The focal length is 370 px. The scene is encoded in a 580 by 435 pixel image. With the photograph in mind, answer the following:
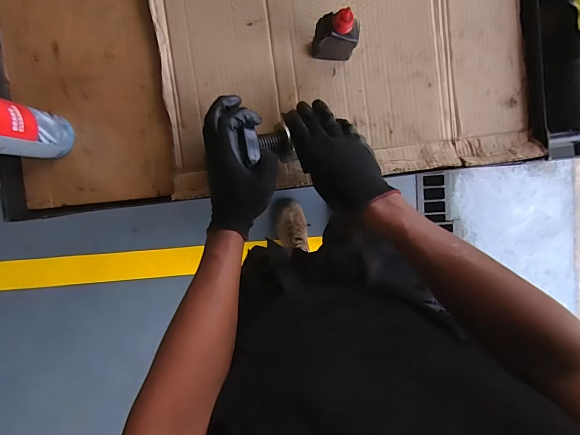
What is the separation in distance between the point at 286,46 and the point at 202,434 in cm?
51.1

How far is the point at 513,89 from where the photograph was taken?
0.572 meters

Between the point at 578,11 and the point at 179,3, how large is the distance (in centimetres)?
61.9

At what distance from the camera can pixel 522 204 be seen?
1432mm

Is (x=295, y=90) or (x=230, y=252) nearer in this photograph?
(x=230, y=252)

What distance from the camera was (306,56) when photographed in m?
0.561

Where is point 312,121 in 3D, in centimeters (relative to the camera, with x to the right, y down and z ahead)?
(3.3, -13.6, 51.6)

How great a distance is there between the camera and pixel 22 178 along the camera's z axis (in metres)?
0.568

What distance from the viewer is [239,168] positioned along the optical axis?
466 mm

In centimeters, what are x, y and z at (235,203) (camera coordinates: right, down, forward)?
(-6.9, -1.9, 48.2)

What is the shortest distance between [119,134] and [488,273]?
0.531 meters

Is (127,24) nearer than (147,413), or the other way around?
(147,413)

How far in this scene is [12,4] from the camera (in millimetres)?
545

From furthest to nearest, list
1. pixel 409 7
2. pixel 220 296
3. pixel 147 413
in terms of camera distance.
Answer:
pixel 409 7, pixel 220 296, pixel 147 413

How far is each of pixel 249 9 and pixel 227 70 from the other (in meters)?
0.095

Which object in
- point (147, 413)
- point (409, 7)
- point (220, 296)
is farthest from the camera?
point (409, 7)

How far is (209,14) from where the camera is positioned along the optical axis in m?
0.548

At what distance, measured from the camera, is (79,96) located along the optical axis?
1.836 feet

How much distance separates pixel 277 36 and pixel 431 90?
0.827 ft

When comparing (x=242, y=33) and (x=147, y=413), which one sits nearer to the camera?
(x=147, y=413)

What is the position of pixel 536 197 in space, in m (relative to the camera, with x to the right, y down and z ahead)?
(0.970, -0.081, 1.414)

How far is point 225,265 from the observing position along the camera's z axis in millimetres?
446

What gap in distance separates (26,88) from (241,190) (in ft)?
1.222
